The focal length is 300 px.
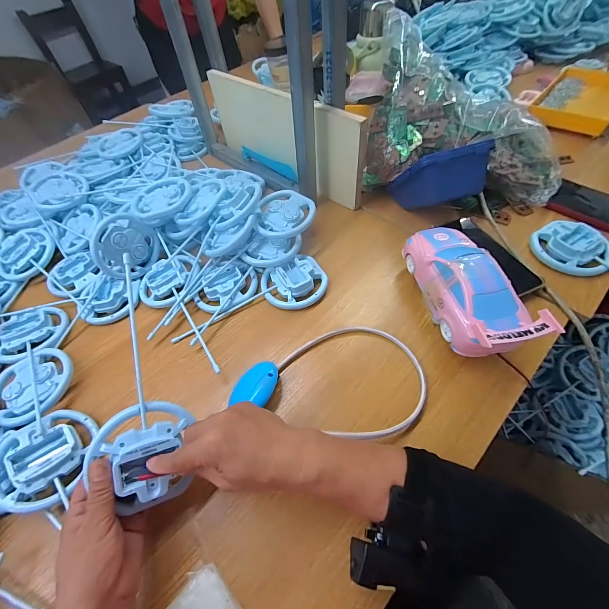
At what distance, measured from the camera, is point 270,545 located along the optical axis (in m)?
0.30

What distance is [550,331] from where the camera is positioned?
0.32 m

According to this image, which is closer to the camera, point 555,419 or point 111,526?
point 111,526

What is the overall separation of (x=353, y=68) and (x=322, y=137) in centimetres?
24.1

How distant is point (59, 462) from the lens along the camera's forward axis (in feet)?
1.06

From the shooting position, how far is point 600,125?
608 mm

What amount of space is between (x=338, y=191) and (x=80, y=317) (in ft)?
1.61

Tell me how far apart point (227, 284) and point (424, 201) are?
1.131 ft

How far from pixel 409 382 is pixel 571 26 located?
1072mm

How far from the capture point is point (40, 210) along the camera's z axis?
56.7 centimetres

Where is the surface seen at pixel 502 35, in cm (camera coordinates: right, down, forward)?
(52.4, -71.2, 81.2)

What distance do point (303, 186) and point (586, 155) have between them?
58.3 cm

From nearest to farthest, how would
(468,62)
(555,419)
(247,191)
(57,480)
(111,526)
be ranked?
1. (111,526)
2. (57,480)
3. (247,191)
4. (555,419)
5. (468,62)

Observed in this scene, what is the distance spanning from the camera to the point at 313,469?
260 millimetres

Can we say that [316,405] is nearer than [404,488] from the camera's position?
No

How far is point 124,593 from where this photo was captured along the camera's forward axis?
243 mm

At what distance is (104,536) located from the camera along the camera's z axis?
0.799 feet

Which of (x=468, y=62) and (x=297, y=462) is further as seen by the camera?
(x=468, y=62)

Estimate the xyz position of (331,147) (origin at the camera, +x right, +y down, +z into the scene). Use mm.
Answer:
(44, -269, 516)

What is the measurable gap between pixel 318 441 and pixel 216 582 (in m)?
0.17

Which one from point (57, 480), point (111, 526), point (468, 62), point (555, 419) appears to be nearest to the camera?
point (111, 526)

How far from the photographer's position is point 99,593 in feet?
0.74

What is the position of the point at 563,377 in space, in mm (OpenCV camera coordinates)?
(506, 143, 610)
